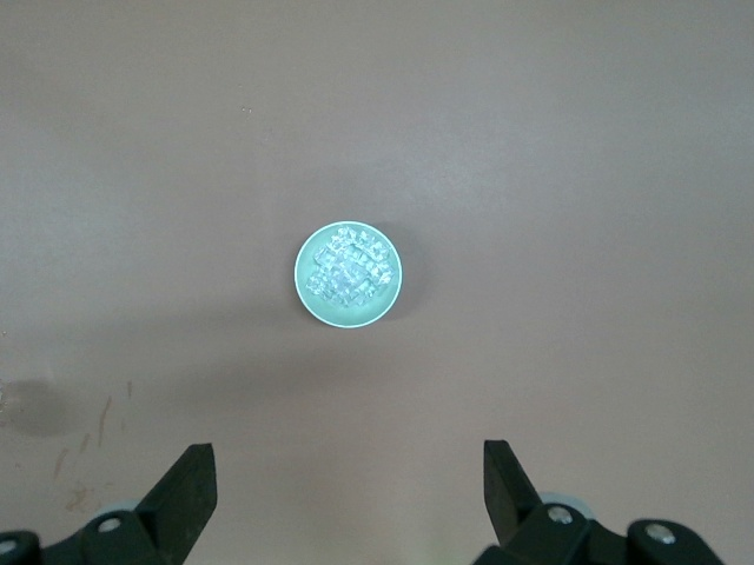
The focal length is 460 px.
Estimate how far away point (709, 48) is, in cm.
58.8
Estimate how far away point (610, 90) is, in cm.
59.3
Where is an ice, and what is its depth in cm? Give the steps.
Location: (344, 273)
Edges: (321, 297), (377, 241)
Size in pixels = sqrt((377 - 321)**2 + (297 - 241)**2) = 79 px
True size ~ 10.3 cm
Depth = focal length * true size / size in pixels = 460 * 10.3 / 79 = 60.0 cm
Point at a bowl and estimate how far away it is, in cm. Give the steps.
Location: (309, 297)
Edges: (295, 274), (402, 274)
Size in pixels = 402 - 295 = 107 px
True size ~ 13.6 cm
Depth = focal length * true size / size in pixels = 460 * 13.6 / 107 = 58.5 cm
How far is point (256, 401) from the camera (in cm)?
64.0
